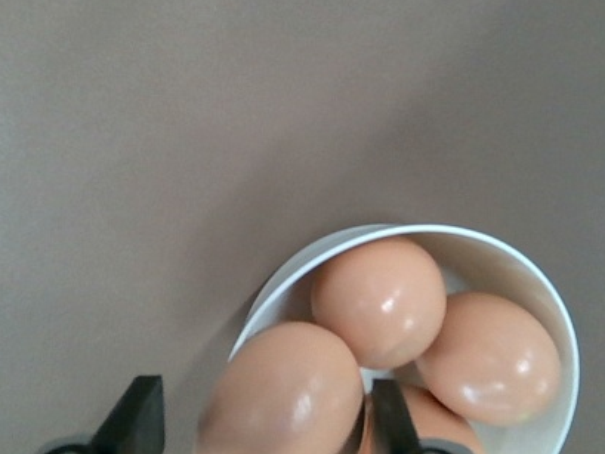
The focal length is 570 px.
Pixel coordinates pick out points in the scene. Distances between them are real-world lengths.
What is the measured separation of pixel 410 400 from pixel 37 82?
0.163 metres

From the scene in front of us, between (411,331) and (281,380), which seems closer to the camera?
(281,380)

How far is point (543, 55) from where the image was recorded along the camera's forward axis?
20.6 centimetres

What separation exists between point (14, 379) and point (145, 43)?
124 mm

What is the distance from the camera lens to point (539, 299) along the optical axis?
189 mm

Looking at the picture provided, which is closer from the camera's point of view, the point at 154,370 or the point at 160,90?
the point at 160,90

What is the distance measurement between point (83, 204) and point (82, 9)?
63 mm

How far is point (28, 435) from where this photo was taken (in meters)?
0.207

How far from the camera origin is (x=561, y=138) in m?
0.215

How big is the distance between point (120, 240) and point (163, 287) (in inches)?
0.88

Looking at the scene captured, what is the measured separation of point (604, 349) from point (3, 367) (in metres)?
0.235

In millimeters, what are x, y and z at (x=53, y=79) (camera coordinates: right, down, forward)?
(-79, -47, 179)

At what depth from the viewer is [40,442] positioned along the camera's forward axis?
0.209m

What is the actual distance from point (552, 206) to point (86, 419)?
192mm

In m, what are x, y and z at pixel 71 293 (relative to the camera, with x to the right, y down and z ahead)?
(-0.079, 0.023, 0.198)

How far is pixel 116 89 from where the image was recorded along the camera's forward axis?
0.601 ft

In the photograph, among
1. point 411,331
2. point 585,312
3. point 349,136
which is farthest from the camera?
point 585,312

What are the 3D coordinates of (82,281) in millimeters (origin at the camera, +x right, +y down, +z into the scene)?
(-75, 19, 197)

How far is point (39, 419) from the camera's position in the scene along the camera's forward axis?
0.207 m

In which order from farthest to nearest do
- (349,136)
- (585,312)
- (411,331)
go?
(585,312), (349,136), (411,331)

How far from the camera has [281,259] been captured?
0.208 m

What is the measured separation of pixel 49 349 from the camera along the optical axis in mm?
201

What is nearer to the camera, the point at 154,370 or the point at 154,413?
the point at 154,413
